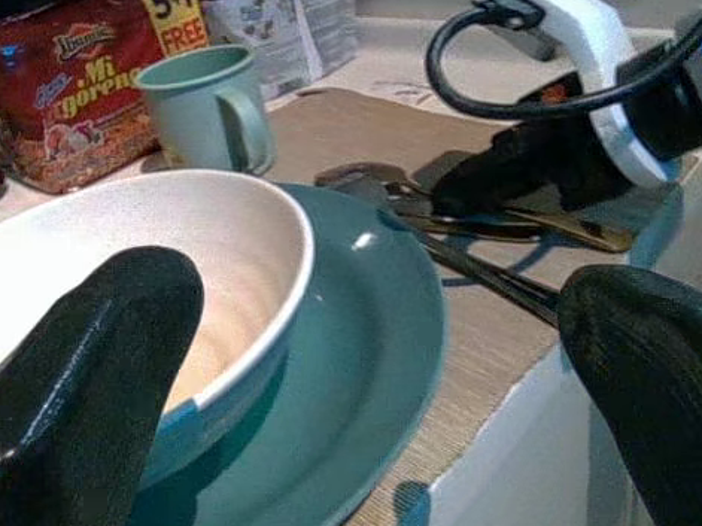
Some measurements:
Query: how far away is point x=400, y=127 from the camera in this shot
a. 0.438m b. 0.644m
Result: a
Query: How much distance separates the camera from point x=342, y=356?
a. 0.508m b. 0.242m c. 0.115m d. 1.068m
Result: b
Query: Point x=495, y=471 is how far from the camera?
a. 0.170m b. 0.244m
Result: b
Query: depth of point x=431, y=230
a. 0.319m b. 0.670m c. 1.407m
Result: a
